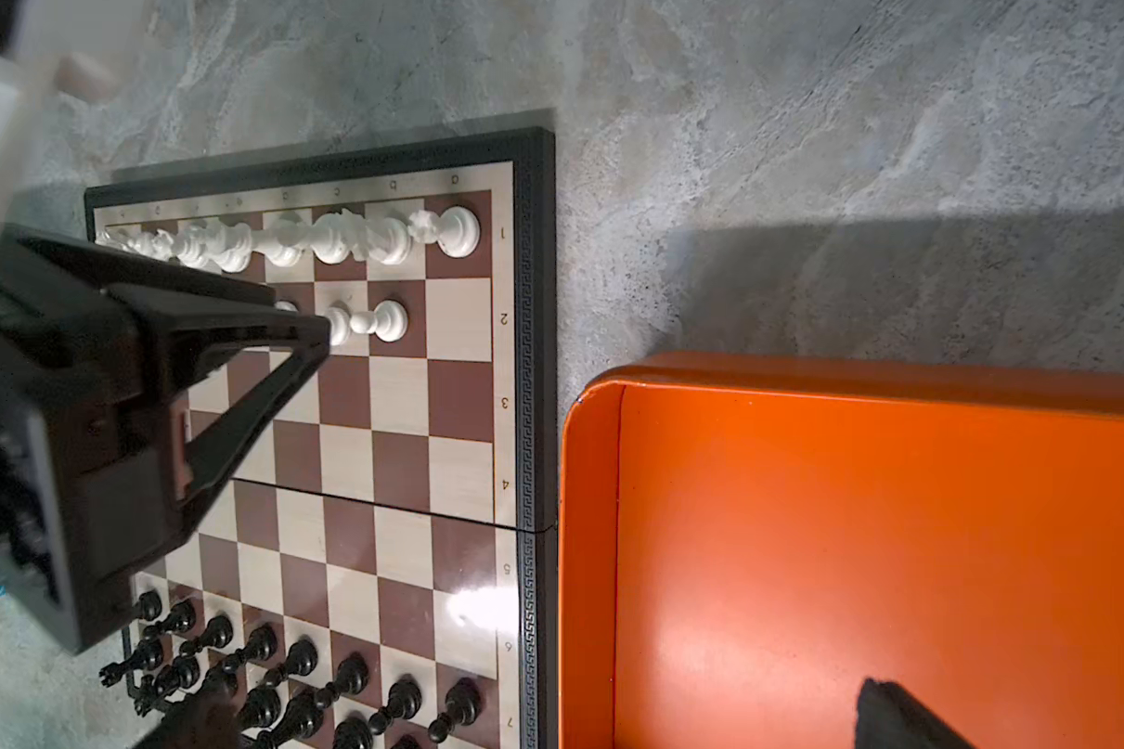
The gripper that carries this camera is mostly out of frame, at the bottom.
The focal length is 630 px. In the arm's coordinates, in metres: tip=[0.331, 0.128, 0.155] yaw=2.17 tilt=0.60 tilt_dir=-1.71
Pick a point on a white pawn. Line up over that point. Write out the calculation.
White pawn: pixel (384, 321)
Going straight down, the gripper lands at: (720, 482)
Offset right in the image ≈ -0.135 m
Offset up in the image ≈ 0.054 m
Image right, in the arm's axes = (cos(yaw), sin(yaw)) = (cos(2.17), sin(2.17)) = (-0.564, 0.826)
Image up, in the arm's axes = (-sin(yaw), cos(yaw)) = (-0.826, -0.564)
Move = offset right · image right + offset up · image up = -0.135 · (-0.564, 0.826) + 0.054 · (-0.826, -0.564) = (0.032, -0.142) m
New position = tip + move = (0.331, 0.128) + (0.032, -0.142) = (0.363, -0.014) m
Distance to move = √(0.032² + (-0.142)²) = 0.146 m
Lined up already (within 0.02 m)? 0.146 ≥ 0.02, so no
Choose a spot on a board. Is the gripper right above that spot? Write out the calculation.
Board: pixel (372, 542)
Going straight down, the gripper lands at: (720, 482)
Offset right in the image ≈ -0.151 m
Offset up in the image ≈ -0.041 m
Image right, in the arm's axes = (cos(yaw), sin(yaw)) = (cos(2.17), sin(2.17)) = (-0.564, 0.826)
Image up, in the arm's axes = (-sin(yaw), cos(yaw)) = (-0.826, -0.564)
Move = offset right · image right + offset up · image up = -0.151 · (-0.564, 0.826) + (-0.041) · (-0.826, -0.564) = (0.119, -0.102) m
New position = tip + move = (0.331, 0.128) + (0.119, -0.102) = (0.450, 0.026) m
Distance to move = √(0.119² + (-0.102)²) = 0.157 m
Lined up (within 0.02 m)? 0.157 ≥ 0.02, so no
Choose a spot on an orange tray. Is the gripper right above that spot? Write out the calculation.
Orange tray: pixel (1115, 561)
Going straight down, the gripper lands at: (720, 482)
Offset right in the image ≈ 0.109 m
Offset up in the image ≈ -0.008 m
Image right, in the arm's axes = (cos(yaw), sin(yaw)) = (cos(2.17), sin(2.17)) = (-0.564, 0.826)
Image up, in the arm's axes = (-sin(yaw), cos(yaw)) = (-0.826, -0.564)
Move = offset right · image right + offset up · image up = 0.109 · (-0.564, 0.826) + (-0.008) · (-0.826, -0.564) = (-0.055, 0.095) m
New position = tip + move = (0.331, 0.128) + (-0.055, 0.095) = (0.276, 0.223) m
Distance to move = √((-0.055)² + 0.095²) = 0.110 m
Lined up (within 0.02 m)? 0.110 ≥ 0.02, so no
